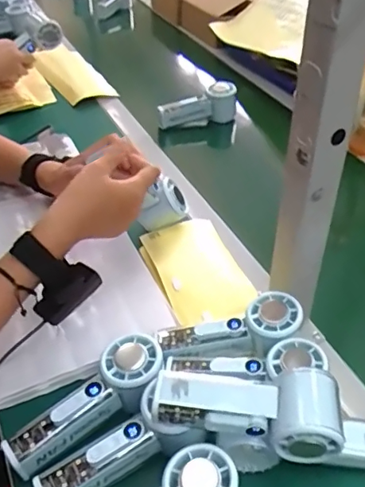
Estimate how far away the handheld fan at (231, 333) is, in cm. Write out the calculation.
Opposite edges: (164, 357), (301, 306)
Physical size: about 14.8 cm
Apparent size = sqrt((301 - 164)^2 + (357 - 306)^2) = 146 px
Focal length: about 500 px
Depth = focal length * physical size / apparent size = 500 * 14.8 / 146 = 50.7 cm
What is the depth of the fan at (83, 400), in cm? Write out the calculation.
Opposite edges: (17, 474), (161, 345)
Physical size: about 17.1 cm
Apparent size = sqrt((161 - 17)^2 + (474 - 345)^2) = 193 px
Depth = focal length * physical size / apparent size = 500 * 17.1 / 193 = 44.3 cm
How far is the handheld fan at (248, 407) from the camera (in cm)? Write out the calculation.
Opposite edges: (153, 414), (340, 410)
Physical size: about 15.3 cm
Apparent size = sqrt((340 - 153)^2 + (414 - 410)^2) = 187 px
Depth = focal length * physical size / apparent size = 500 * 15.3 / 187 = 40.9 cm
